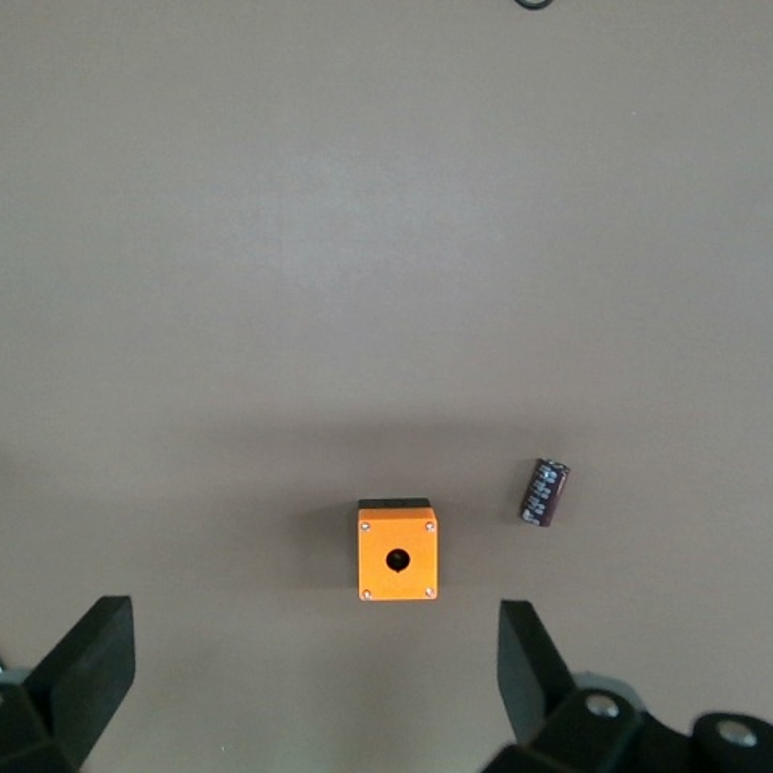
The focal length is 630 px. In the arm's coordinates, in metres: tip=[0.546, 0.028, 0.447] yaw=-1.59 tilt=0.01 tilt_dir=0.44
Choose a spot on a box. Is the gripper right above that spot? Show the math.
Box: at (395, 553)
Where the gripper would land: (350, 402)
Error right in the image ~ 0.041 m
Error up in the image ~ -0.136 m
Image right, in the arm's axes = (cos(yaw), sin(yaw)) = (cos(-1.59), sin(-1.59)) = (-0.019, -1.000)
Image up, in the arm's axes = (-sin(yaw), cos(yaw)) = (1.000, -0.019)
Move = error right * image right + error up * image up = 0.041 * (-0.019, -1.000) + (-0.136) * (1.000, -0.019) = (-0.137, -0.038) m
New position = tip + move = (0.546, 0.028) + (-0.137, -0.038) = (0.409, -0.010) m
Distance to move = sqrt((-0.137)**2 + (-0.038)**2) = 0.142 m
Lined up (within 0.02 m)? 0.142 >= 0.02, so no
